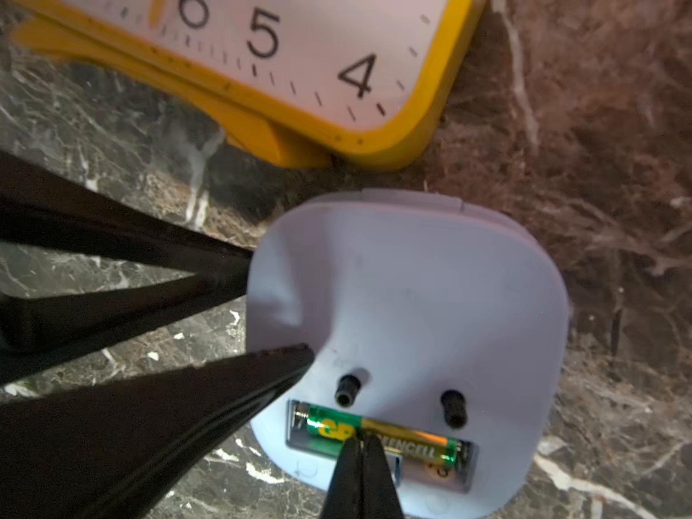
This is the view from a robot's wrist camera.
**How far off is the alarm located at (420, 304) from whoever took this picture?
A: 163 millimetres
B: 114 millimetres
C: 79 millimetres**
C

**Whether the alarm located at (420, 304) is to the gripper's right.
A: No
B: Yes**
B

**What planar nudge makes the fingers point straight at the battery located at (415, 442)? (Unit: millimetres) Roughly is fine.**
17 millimetres to the right and 5 millimetres up

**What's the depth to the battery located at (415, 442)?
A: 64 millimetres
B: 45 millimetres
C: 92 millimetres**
C

